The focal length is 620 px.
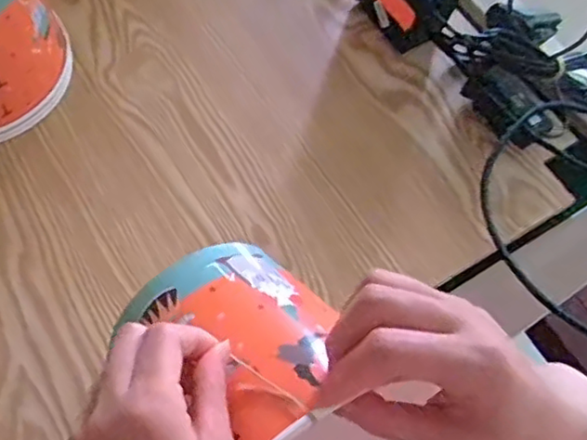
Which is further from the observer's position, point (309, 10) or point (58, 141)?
point (309, 10)

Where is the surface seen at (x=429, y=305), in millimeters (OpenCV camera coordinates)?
(57, 38, 286)

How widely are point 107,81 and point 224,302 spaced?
29.8cm

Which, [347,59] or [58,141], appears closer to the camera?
[58,141]

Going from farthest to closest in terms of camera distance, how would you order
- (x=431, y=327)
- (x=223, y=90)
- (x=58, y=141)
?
(x=223, y=90)
(x=58, y=141)
(x=431, y=327)

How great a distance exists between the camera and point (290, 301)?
1.145 ft

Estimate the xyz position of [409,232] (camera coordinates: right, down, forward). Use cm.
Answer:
(9.1, 1.1, 53.7)

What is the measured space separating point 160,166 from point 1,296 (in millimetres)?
168

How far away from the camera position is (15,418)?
0.421m

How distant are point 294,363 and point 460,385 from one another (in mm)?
78

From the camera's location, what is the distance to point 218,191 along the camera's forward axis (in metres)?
0.522

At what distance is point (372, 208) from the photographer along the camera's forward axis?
0.539 m

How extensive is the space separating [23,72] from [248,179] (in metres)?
0.204

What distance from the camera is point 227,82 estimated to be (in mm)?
568

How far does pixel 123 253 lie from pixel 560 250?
0.385m

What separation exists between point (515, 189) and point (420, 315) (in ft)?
1.029

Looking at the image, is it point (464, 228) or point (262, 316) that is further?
point (464, 228)

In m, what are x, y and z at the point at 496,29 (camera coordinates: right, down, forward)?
(0.166, -0.162, 0.571)

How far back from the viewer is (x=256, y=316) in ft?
1.093

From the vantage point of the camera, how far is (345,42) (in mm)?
598

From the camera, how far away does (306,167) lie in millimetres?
547

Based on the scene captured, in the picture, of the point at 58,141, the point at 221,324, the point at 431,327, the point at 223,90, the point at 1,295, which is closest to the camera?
the point at 431,327

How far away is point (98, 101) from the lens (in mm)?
535
